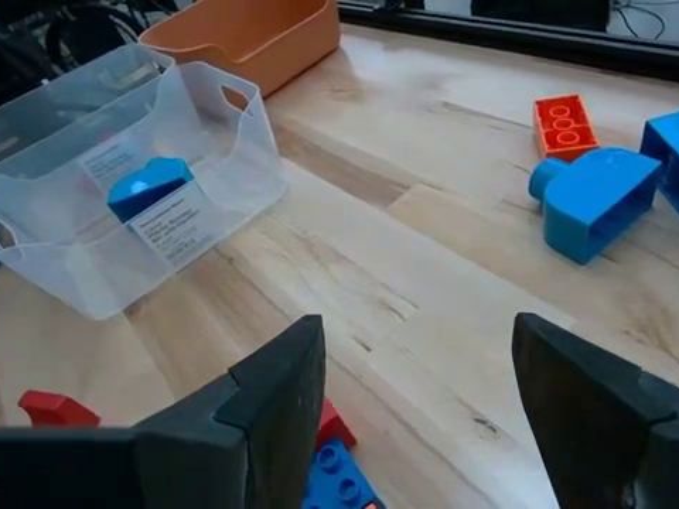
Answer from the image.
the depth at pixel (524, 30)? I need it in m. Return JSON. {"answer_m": 0.41}
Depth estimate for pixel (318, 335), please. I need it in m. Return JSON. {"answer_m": 0.09}
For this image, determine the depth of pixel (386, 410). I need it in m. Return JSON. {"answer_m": 0.22}
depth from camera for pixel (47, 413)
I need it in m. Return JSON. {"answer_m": 0.25}
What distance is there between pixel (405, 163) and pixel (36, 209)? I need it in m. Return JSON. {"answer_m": 0.30}
